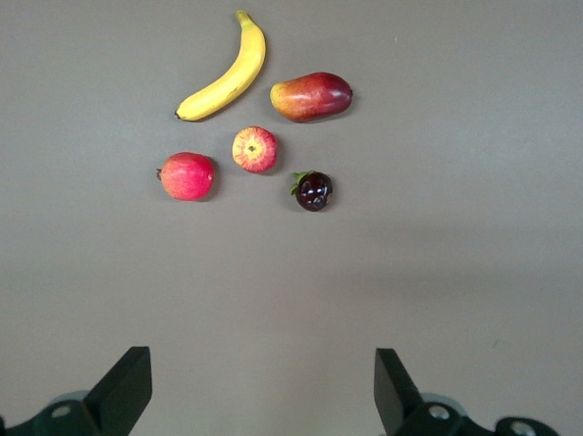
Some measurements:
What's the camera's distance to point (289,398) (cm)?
around 67 cm

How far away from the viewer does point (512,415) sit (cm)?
around 66 cm

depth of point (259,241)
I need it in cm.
around 64 cm

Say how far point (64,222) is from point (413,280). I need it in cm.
around 61 cm

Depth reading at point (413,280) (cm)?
around 64 cm

